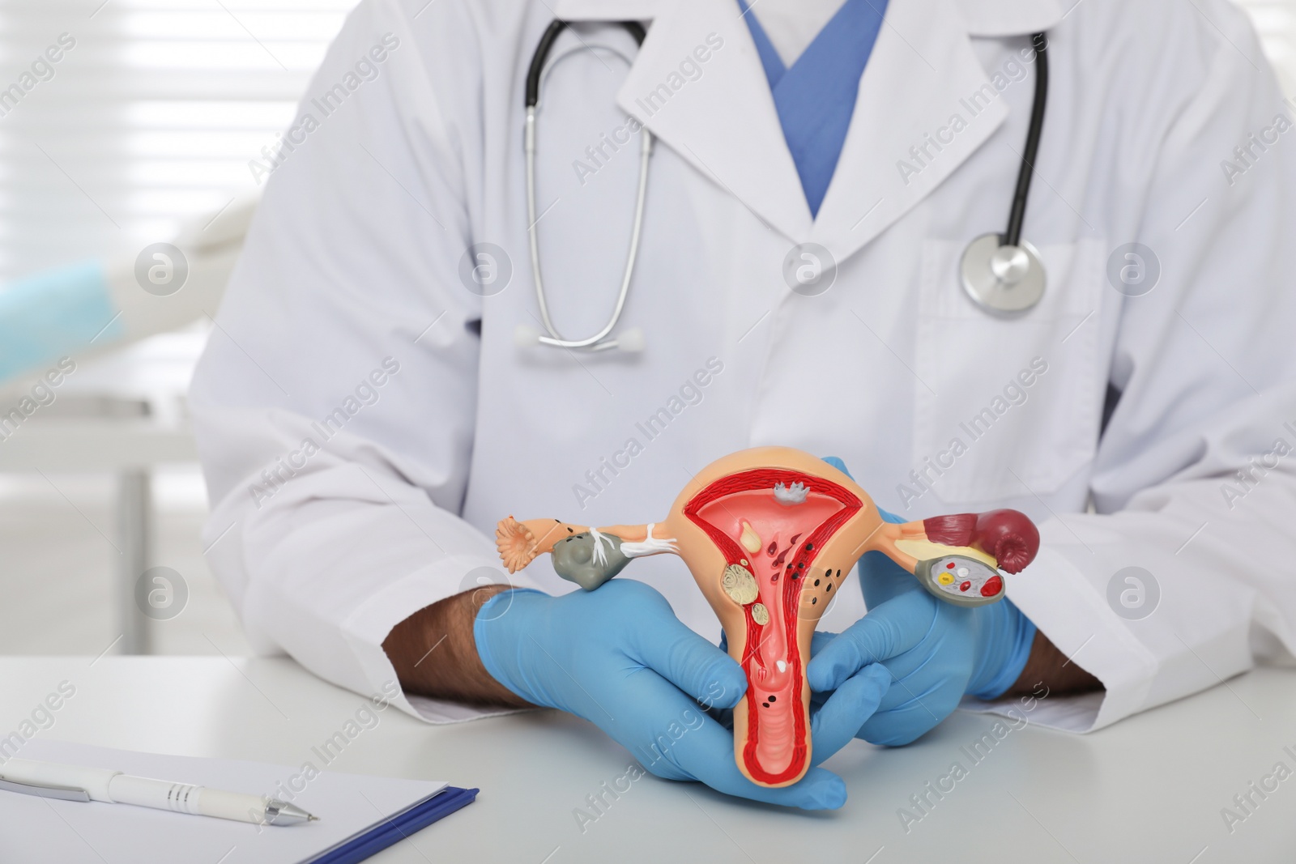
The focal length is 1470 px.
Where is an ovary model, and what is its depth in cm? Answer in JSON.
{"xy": [779, 572], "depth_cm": 54.6}
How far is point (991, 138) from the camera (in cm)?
76.1
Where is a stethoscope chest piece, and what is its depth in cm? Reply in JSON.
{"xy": [1002, 274], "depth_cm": 75.3}
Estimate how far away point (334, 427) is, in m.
0.75
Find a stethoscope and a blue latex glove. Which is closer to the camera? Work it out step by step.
Stethoscope: at (982, 261), depth ≈ 75.5 cm
Blue latex glove: at (652, 684), depth ≈ 55.5 cm
Depths: 55.5 < 75.5
Answer: blue latex glove
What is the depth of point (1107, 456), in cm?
80.2
